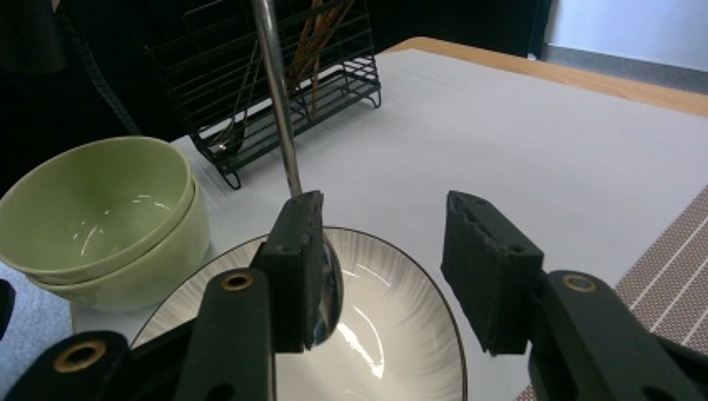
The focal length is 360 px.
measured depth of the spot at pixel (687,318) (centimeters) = 19.5
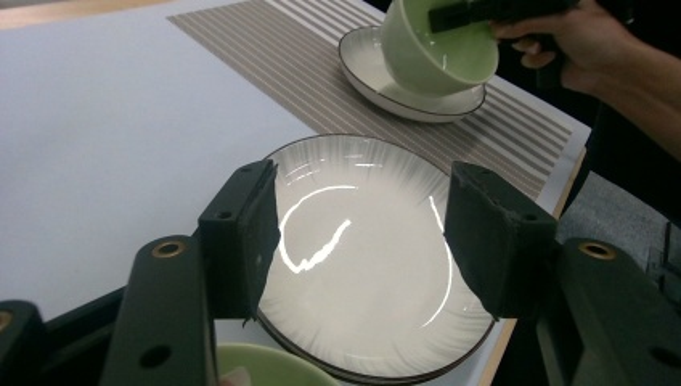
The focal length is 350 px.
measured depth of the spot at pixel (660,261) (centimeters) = 133.1
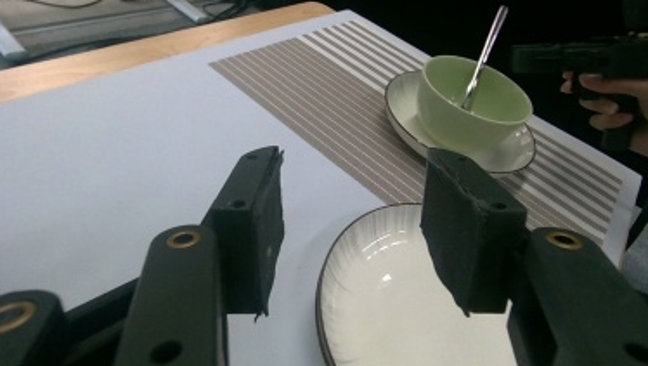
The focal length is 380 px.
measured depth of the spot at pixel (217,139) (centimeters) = 36.1
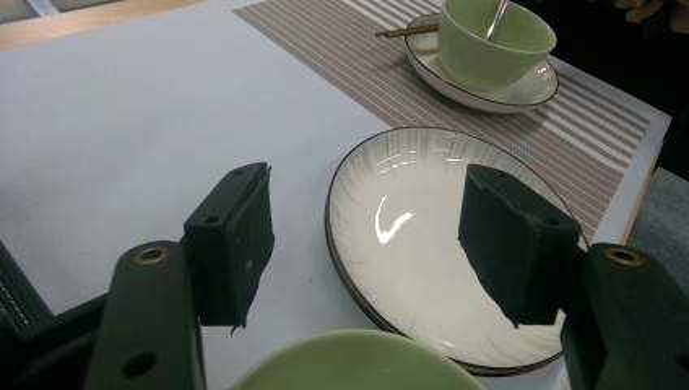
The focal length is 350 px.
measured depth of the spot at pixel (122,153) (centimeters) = 26.8
